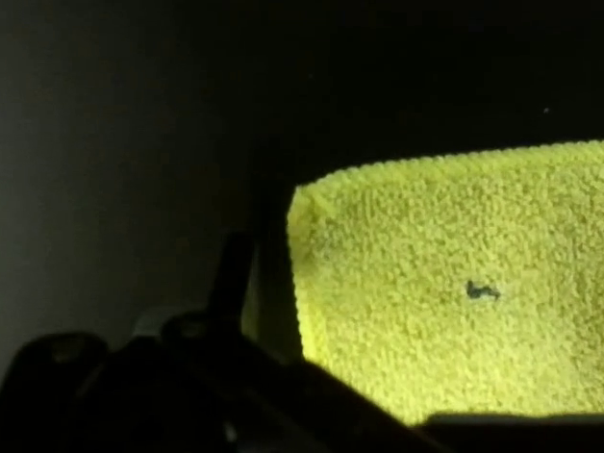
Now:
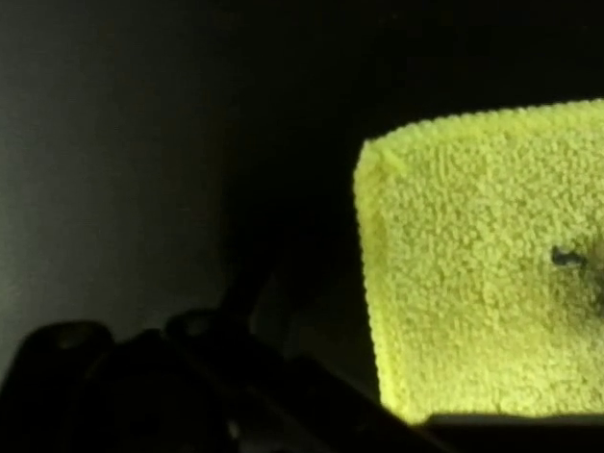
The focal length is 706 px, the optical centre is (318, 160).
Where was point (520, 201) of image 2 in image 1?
[440, 241]
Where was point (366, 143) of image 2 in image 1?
[298, 189]
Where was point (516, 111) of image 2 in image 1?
[436, 158]
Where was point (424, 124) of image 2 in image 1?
[351, 171]
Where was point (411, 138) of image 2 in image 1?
[339, 183]
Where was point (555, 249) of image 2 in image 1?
[470, 284]
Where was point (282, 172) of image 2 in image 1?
[220, 214]
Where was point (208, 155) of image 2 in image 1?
[151, 198]
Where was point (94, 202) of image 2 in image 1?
[42, 242]
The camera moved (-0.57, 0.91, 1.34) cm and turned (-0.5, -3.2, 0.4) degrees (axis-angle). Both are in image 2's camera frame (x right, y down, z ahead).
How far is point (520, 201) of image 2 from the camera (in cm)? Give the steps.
In image 1: (440, 241)
Lens distortion: small
Without the rotation = (440, 241) rotated by (0.5, 3.2, -0.4) degrees = (481, 235)
Parallax in x = 481 - 520 = -39 px
Pixels from centre = 481 - 318 = 163 px
Depth = (focal length * move right - pixels from centre * move ahead) / parallax = (706 * (-0.57) - 163 * 1.34) / (-39) = (-402.42 - 218.42) / (-39) = -620.84 / (-39) = 15.9 cm
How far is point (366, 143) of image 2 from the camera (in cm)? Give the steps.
In image 1: (298, 189)
Lens distortion: small
Without the rotation = (298, 189) rotated by (0.5, 3.2, -0.4) degrees = (338, 183)
Parallax in y = 183 - 143 = 40 px
Pixels from centre = 183 - 160 = 23 px
Depth = (focal length * move down - pixels from centre * move ahead) / parallax = (706 * 0.91 - 23 * 1.34) / 40 = (642.46 - 30.82) / 40 = 611.64 / 40 = 15.3 cm
